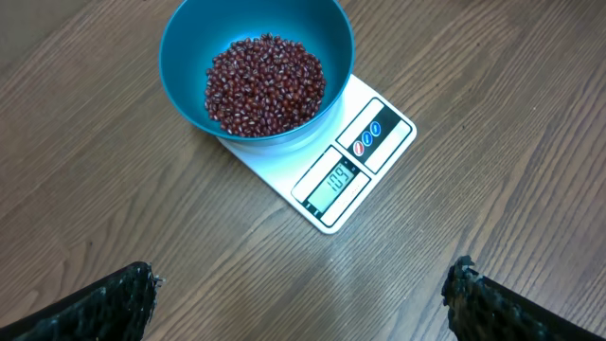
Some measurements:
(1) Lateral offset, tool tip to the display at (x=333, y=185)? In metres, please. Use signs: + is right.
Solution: 0.031
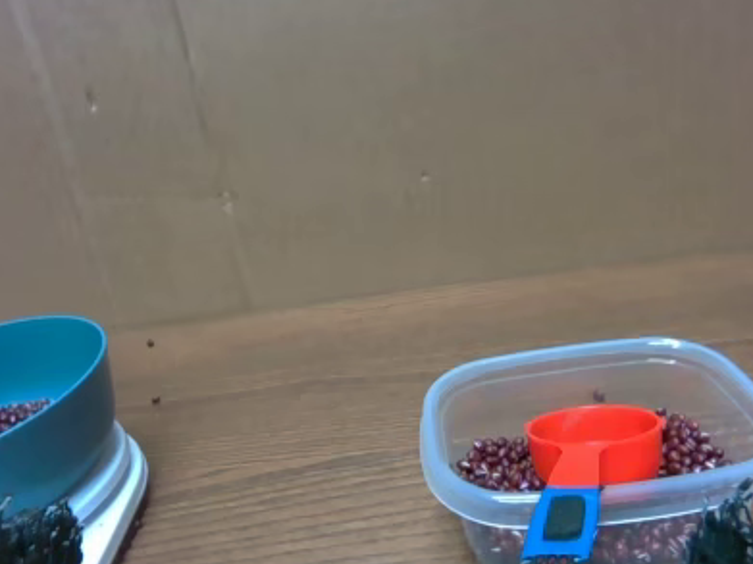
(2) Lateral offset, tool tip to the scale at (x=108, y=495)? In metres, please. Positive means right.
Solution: -0.163
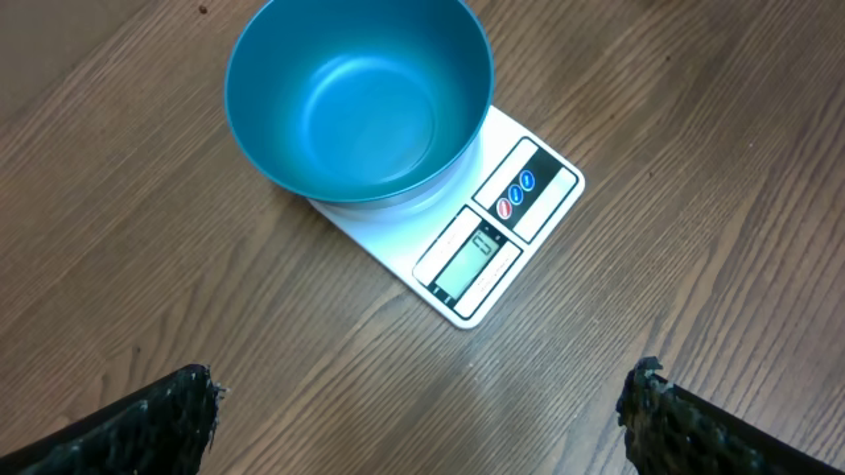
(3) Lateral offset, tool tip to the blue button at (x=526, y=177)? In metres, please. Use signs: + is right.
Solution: 0.077
